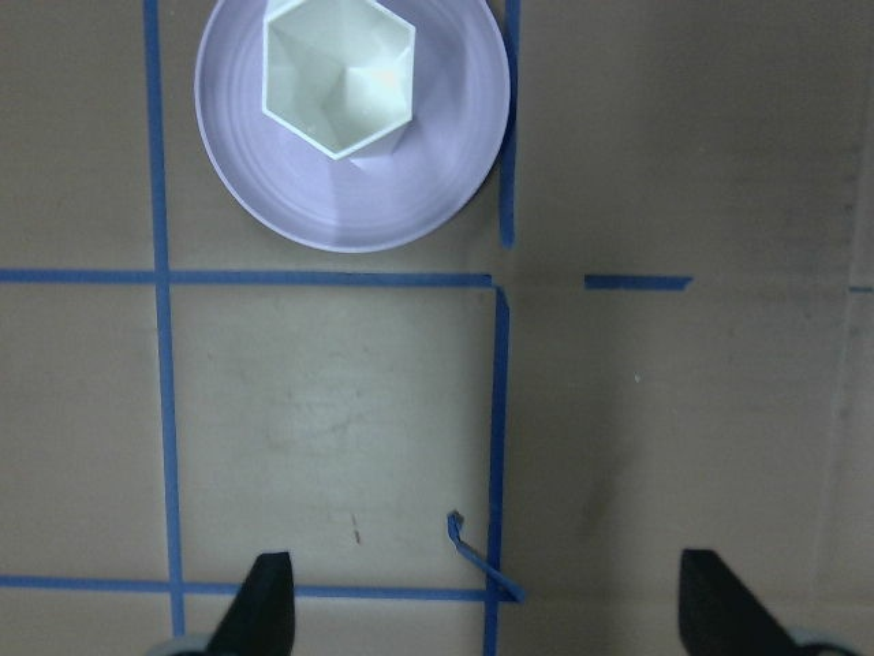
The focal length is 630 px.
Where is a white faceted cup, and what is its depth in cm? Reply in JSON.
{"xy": [337, 55], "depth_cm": 40.6}
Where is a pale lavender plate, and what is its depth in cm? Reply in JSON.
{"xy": [377, 204], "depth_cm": 41.9}
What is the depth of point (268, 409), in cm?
44.4
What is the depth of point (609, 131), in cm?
41.2
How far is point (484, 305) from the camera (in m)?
0.430
